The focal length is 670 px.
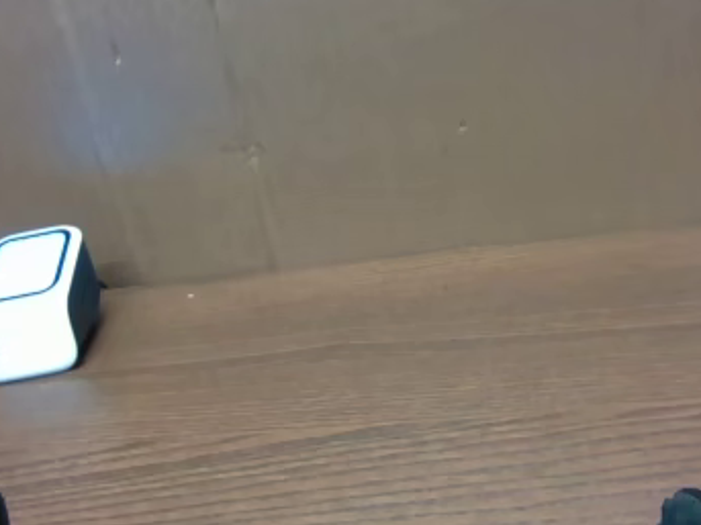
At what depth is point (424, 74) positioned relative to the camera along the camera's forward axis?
0.572m

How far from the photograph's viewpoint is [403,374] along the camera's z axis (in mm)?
454

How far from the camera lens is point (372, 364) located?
47.4 cm

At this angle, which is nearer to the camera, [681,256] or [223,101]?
[681,256]

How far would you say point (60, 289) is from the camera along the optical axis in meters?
0.536

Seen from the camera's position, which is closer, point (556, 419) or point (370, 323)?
point (556, 419)

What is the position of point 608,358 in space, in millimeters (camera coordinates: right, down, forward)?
(168, 63, 431)

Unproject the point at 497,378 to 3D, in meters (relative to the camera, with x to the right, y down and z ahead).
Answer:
(0.096, 0.076, 0.433)

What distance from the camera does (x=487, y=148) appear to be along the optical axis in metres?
0.590

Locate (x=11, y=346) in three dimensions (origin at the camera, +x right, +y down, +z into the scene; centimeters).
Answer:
(-27.3, 6.8, 52.7)

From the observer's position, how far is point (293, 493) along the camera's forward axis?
366 mm

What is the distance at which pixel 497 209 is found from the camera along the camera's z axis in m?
0.612

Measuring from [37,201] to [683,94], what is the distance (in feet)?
1.992

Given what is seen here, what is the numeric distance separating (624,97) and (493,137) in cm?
11.1

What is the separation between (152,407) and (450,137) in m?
0.337

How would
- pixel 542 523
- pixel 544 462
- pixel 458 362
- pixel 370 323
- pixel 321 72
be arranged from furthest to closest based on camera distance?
pixel 321 72 > pixel 370 323 > pixel 458 362 > pixel 544 462 > pixel 542 523

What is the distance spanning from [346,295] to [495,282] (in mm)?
128

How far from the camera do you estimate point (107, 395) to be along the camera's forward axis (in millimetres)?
498

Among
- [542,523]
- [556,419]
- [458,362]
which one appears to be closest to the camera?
[542,523]

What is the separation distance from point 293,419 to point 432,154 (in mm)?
284

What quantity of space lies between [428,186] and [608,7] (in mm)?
206

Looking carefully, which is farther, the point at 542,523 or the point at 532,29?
the point at 532,29

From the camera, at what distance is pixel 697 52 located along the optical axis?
539 mm
